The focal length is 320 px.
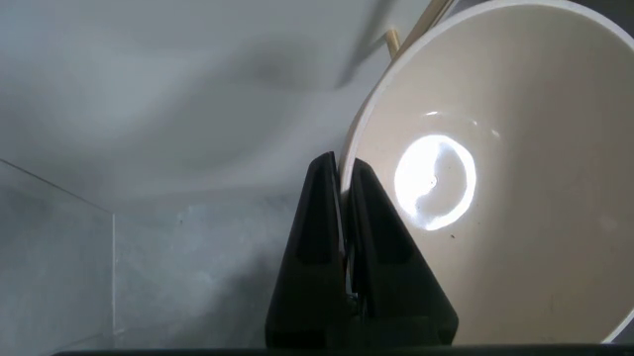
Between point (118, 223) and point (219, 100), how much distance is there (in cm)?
57.6

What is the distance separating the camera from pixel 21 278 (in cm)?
38.9

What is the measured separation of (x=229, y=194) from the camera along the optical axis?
0.601m

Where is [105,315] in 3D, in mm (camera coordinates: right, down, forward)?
(-415, 262, 621)

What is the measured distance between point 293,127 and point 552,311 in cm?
26.6

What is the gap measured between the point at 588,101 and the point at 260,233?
707mm

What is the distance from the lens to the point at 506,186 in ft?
0.526

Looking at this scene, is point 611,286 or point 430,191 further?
point 430,191

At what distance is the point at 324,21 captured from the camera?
0.194m

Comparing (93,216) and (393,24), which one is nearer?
(393,24)

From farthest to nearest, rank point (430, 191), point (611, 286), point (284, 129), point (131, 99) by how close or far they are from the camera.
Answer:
point (284, 129), point (131, 99), point (430, 191), point (611, 286)

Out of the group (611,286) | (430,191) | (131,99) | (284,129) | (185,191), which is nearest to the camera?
(611,286)

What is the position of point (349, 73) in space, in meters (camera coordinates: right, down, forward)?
(0.025, -0.086, 0.256)

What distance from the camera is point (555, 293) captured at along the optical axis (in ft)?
0.438

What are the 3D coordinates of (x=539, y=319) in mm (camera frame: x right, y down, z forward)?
(91, 57, 131)

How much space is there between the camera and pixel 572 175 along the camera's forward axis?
140mm

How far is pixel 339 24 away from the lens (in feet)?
0.654

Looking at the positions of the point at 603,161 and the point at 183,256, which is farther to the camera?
the point at 183,256

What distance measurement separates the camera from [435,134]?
159 millimetres

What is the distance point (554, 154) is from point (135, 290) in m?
0.763

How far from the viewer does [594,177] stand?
0.133 m

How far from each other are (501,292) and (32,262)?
529 millimetres

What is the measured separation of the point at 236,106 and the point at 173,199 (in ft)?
1.218
